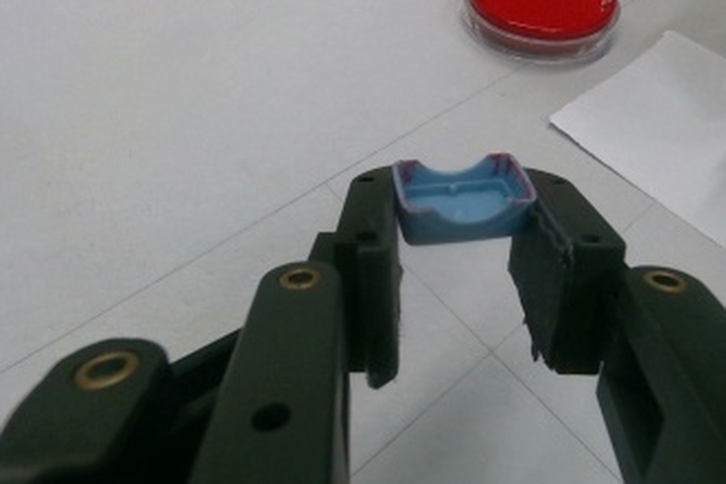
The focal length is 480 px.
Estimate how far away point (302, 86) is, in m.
0.22
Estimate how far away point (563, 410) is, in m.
0.14
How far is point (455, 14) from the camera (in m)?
0.25
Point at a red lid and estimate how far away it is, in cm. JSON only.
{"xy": [547, 16], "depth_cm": 23.2}
